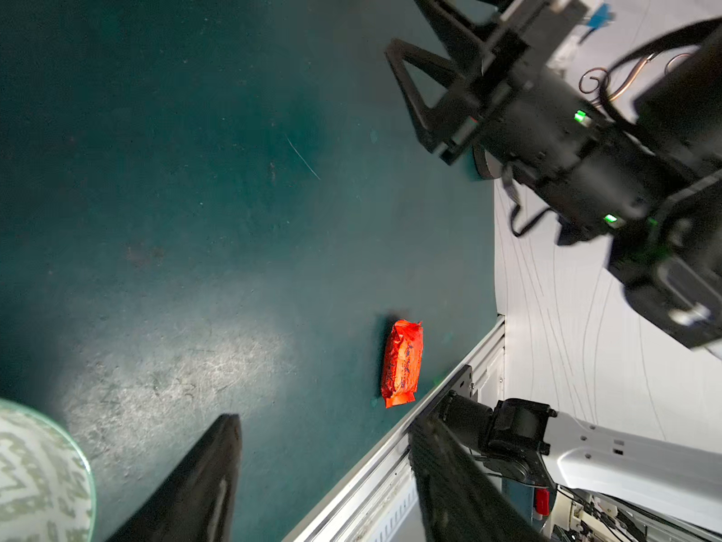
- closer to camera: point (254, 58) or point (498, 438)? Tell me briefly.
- Going with point (254, 58).
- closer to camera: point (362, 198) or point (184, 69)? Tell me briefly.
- Going with point (184, 69).
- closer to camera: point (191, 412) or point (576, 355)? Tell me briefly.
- Going with point (191, 412).
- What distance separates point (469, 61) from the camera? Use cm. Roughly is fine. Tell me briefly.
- Approximately 19 cm.
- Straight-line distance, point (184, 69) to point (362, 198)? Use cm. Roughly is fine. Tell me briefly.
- Estimated: 18 cm.
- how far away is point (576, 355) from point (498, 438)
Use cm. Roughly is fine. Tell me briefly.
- Estimated: 34 cm.
